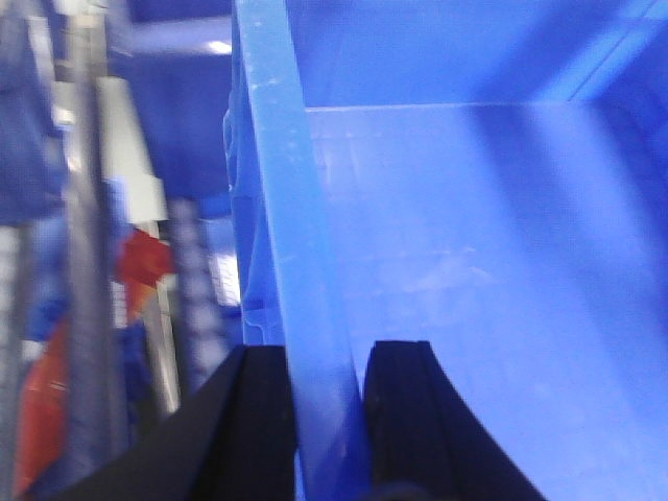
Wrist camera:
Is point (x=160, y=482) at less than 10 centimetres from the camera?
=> yep
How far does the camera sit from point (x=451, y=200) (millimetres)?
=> 320
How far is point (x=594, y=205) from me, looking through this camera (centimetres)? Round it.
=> 35
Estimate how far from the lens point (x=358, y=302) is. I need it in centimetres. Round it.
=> 29
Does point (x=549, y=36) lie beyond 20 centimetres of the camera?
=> yep
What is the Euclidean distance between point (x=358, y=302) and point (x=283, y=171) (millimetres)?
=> 178
